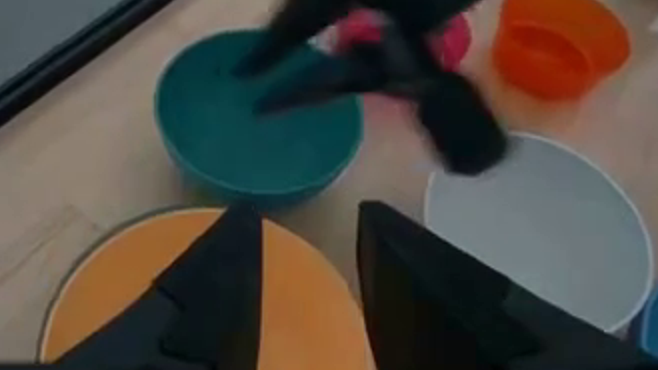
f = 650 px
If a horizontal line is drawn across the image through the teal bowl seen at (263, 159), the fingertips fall below it.
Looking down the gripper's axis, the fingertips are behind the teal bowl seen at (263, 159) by 368 mm.
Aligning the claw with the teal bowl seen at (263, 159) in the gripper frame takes 6 mm left and 144 mm down.
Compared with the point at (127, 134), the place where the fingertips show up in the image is lower.
